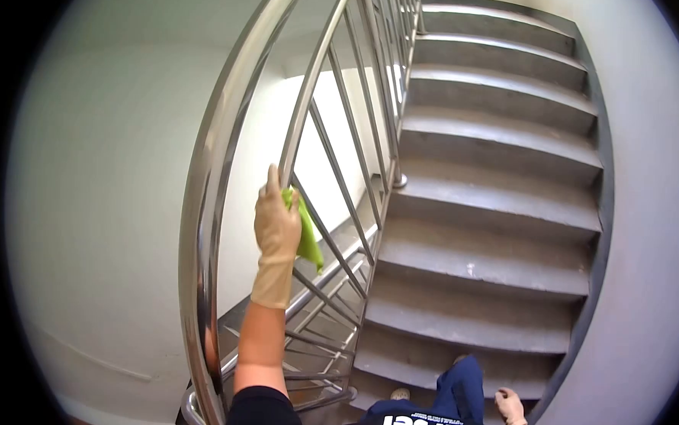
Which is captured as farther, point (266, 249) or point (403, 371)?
point (403, 371)

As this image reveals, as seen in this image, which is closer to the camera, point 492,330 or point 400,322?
point 492,330

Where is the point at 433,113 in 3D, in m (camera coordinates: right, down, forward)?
(0.491, -0.529, 1.094)

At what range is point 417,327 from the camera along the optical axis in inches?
38.42

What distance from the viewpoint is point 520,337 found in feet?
2.347

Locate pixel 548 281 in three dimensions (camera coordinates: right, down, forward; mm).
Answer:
(921, 313, 696)

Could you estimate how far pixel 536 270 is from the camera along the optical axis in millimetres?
747

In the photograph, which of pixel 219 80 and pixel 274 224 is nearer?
pixel 219 80

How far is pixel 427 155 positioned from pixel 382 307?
2.517ft

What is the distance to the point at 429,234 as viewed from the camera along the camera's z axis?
1.000 m

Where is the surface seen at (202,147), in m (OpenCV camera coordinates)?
(-0.170, -0.078, 0.245)

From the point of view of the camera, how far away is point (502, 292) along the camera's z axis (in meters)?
0.811

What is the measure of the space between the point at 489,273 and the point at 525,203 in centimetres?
35.8

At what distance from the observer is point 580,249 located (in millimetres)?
638

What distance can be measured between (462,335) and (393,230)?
0.616 meters

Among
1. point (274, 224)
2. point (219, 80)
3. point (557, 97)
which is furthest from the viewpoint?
point (557, 97)

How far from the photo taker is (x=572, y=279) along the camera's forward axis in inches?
25.20

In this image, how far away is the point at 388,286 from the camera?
42.50 inches

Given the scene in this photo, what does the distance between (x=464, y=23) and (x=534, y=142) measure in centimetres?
95.2

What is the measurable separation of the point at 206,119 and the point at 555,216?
1.242 m

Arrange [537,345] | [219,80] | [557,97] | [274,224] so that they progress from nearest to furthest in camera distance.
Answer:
[219,80], [274,224], [537,345], [557,97]

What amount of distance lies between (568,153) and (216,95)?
128.9 centimetres

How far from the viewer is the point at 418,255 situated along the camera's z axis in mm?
1010
